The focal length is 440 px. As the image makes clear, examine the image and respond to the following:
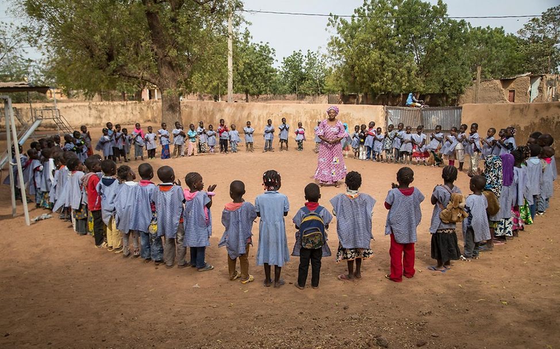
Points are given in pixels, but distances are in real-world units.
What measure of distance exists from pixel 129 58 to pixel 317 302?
15.2 meters

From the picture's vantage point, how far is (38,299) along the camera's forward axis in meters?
4.73

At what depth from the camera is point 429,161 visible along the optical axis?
1298 cm

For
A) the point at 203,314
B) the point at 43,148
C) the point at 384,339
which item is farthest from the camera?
the point at 43,148

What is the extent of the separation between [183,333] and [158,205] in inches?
81.1

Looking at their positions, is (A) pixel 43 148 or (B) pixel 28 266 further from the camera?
(A) pixel 43 148

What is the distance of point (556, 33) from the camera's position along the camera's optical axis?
68.8 ft

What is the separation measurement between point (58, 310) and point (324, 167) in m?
6.93

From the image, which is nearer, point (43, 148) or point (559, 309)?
point (559, 309)

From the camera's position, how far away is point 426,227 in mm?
7395

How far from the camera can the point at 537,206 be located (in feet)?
26.3

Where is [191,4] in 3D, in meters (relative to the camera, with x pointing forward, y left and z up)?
(17.39, 3.53, 6.76)

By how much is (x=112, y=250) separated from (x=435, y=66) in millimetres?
24564

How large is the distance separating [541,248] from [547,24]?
19.4 meters

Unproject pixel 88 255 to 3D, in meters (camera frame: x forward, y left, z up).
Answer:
(6.27, 2.75, -1.17)

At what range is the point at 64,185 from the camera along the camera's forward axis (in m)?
7.20

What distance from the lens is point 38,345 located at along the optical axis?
12.0 feet

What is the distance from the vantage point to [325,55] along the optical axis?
28141 mm

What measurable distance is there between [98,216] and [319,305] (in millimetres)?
3848

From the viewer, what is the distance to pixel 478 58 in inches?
1524

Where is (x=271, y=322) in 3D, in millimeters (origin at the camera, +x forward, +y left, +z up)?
(3977, 76, -1352)

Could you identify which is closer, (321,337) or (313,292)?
(321,337)

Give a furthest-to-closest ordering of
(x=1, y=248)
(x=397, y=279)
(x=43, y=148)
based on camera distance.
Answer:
(x=43, y=148), (x=1, y=248), (x=397, y=279)
